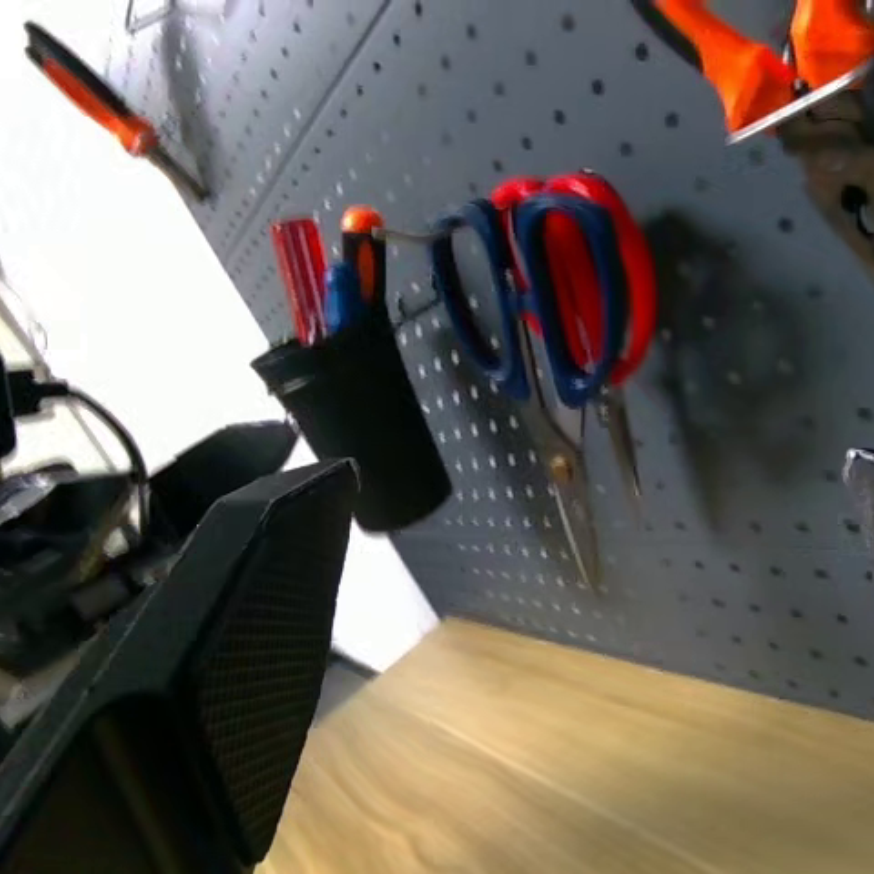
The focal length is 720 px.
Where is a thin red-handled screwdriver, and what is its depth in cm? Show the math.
Position in the image: (297, 272)
Opposite edges: (292, 219), (318, 339)
Size in pixels = √((318 − 292)² + (339 − 219)²) = 123 px
Physical size ≈ 6.1 cm
Distance = focal length × physical size ÷ size in pixels = 720 × 6.1 ÷ 123 = 35.7 cm
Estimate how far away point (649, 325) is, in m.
0.256
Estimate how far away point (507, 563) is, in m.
0.546
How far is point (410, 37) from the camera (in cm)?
30.8
